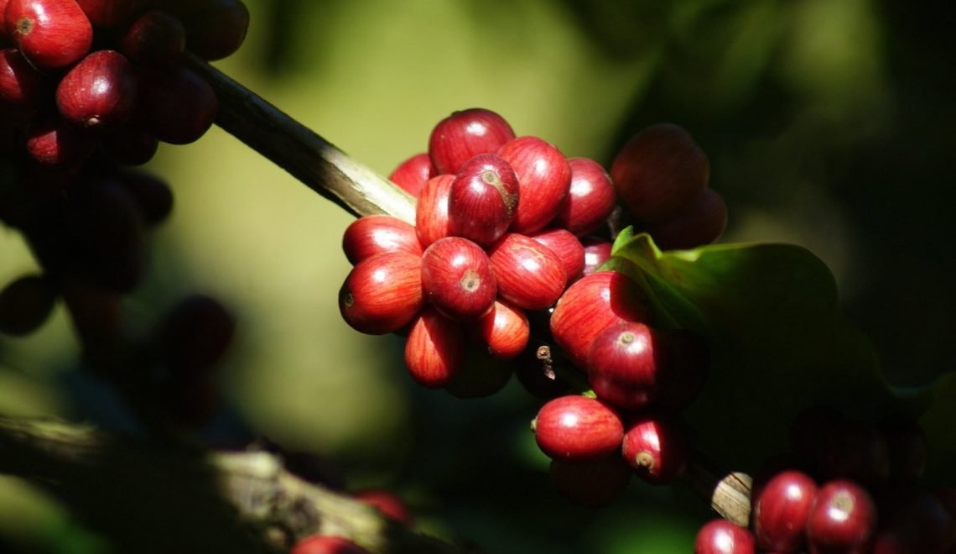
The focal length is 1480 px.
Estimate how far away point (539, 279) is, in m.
0.223
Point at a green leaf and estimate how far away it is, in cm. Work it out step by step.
Pixel: (761, 342)
Opposite edges: (632, 237), (950, 420)
Span in pixels = √((950 - 632)² + (420 - 237)²) = 367 px
Actual span ≈ 5.4 cm
Distance = focal length · actual span / span in pixels = 1480 · 5.4 / 367 = 21.8 cm
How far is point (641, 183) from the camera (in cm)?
24.6
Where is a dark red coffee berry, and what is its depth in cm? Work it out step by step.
Pixel: (659, 172)
Opposite edges: (627, 207), (690, 137)
Span in pixels = √((690 - 627)² + (207 - 137)²) = 94 px
Actual span ≈ 1.6 cm
Distance = focal length · actual span / span in pixels = 1480 · 1.6 / 94 = 25.2 cm
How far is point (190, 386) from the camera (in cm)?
29.7
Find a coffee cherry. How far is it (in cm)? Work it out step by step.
Pixel: (595, 311)
Opposite edges: (554, 340), (636, 283)
Span in pixels = √((636 - 554)² + (340 - 283)²) = 100 px
Actual span ≈ 1.5 cm
Distance = focal length · actual span / span in pixels = 1480 · 1.5 / 100 = 22.2 cm
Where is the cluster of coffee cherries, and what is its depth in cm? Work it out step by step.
Pixel: (505, 243)
Opposite edges: (347, 321), (697, 148)
Span in pixels = √((697 - 347)² + (321 - 148)²) = 390 px
Actual span ≈ 6.1 cm
Distance = focal length · actual span / span in pixels = 1480 · 6.1 / 390 = 23.1 cm
